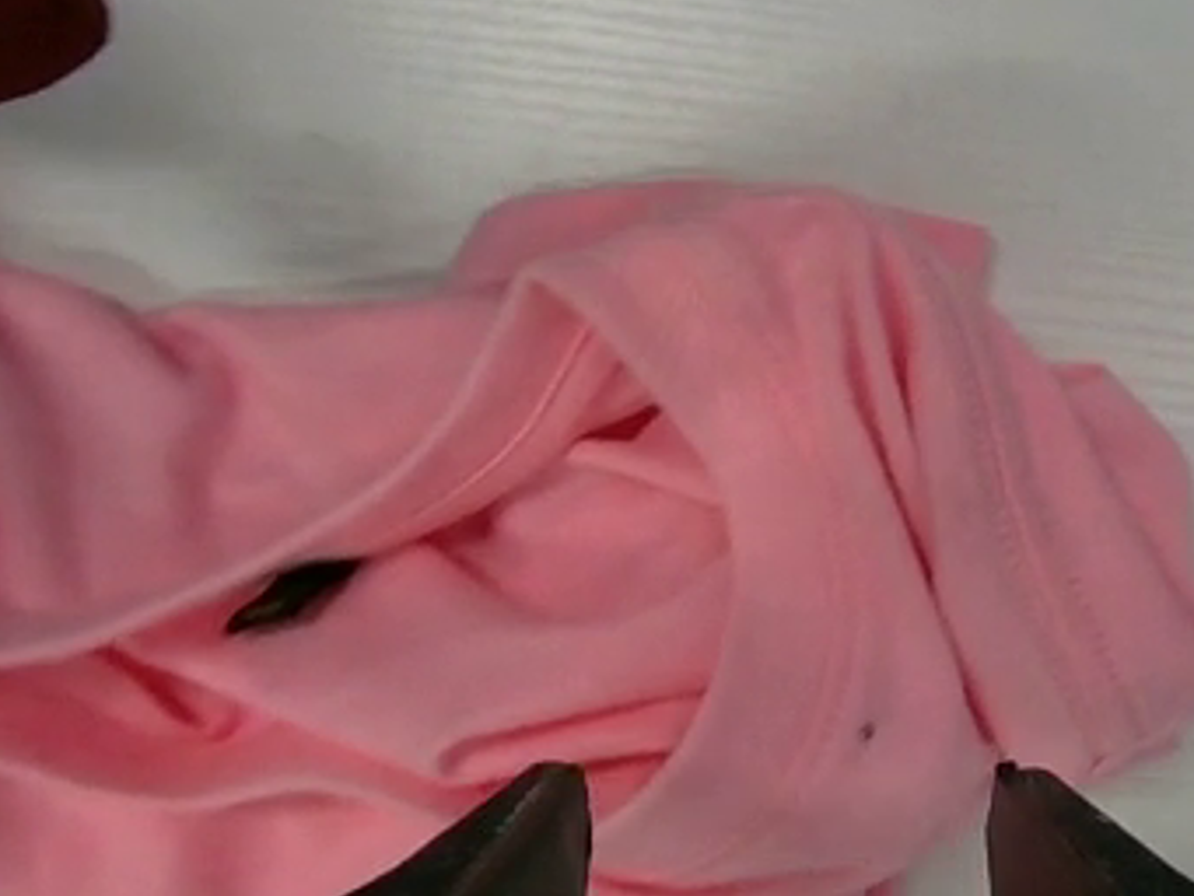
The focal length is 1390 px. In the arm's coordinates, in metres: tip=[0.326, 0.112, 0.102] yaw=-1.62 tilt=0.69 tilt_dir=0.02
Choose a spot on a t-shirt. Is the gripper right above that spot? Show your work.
T-shirt: at (726, 505)
Spot straight below the gripper: (806, 708)
Gap right in the picture ≈ -0.011 m
Gap up in the picture ≈ 0.027 m
Picture right, in the arm's axes = (cos(yaw), sin(yaw)) = (cos(-1.62), sin(-1.62)) = (-0.049, -0.999)
Picture up, in the arm's axes = (-sin(yaw), cos(yaw)) = (0.999, -0.049)
Move = gap right · picture right + gap up · picture up = -0.011 · (-0.049, -0.999) + 0.027 · (0.999, -0.049) = (0.028, 0.010) m
Goal = tip + move = (0.326, 0.112) + (0.028, 0.010) = (0.354, 0.122) m
Distance to move = √(0.028² + 0.010²) = 0.030 m
Lined up (within 0.02 m)? 0.030 ≥ 0.02, so no
